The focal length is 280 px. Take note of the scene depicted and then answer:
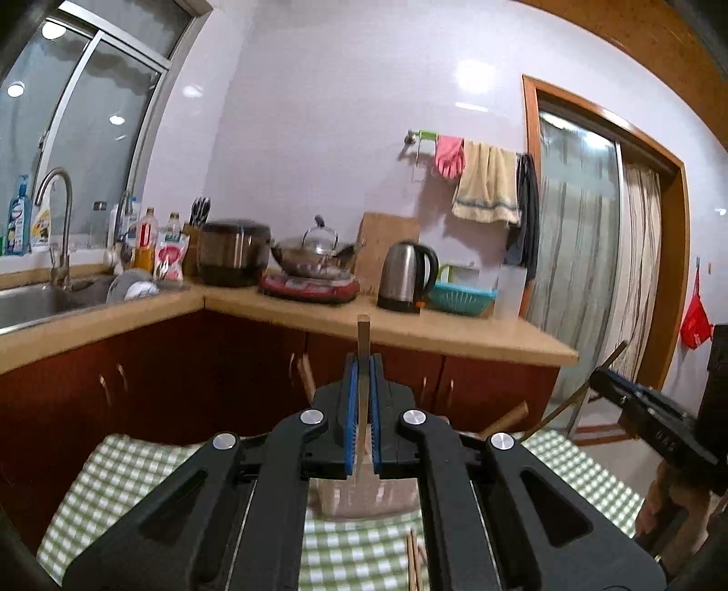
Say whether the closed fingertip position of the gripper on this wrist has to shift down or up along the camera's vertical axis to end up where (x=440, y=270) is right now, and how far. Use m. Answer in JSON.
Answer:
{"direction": "up", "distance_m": 0.123}

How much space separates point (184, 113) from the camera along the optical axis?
997mm

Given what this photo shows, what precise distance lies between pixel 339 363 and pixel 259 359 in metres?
0.243

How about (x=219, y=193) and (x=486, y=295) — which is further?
(x=219, y=193)

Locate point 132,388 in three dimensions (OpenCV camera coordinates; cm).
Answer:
(-56.4, 23.0, 47.9)

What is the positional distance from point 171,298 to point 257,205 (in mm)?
791

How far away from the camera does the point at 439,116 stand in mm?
1119

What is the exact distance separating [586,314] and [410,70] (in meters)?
1.745

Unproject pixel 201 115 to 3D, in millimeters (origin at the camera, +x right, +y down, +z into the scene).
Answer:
(-900, -986, 1121)

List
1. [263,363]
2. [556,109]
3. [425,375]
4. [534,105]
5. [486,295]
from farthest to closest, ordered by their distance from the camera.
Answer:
[556,109], [534,105], [486,295], [263,363], [425,375]

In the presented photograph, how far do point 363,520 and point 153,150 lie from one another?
1.512 m

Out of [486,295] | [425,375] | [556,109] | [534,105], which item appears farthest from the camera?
[556,109]

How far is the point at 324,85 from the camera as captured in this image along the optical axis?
3.844ft

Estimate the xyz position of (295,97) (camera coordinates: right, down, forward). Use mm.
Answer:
(-368, -1047, 1202)

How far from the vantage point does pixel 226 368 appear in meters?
0.794

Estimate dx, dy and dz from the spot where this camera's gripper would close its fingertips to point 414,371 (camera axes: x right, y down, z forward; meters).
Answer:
(0.130, 0.167, 0.574)

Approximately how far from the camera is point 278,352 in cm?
75.5

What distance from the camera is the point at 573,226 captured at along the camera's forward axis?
1.317 metres

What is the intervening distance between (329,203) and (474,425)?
1.080 m

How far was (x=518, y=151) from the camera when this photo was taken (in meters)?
1.079

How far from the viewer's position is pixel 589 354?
1.363 metres

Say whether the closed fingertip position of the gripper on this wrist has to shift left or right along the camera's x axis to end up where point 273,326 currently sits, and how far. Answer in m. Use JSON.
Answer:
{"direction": "left", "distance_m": 0.252}

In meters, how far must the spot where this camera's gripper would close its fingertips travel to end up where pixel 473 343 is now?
0.601

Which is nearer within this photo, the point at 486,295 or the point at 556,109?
the point at 486,295

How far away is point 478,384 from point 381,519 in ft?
1.554

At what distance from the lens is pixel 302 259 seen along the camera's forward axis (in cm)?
89.8
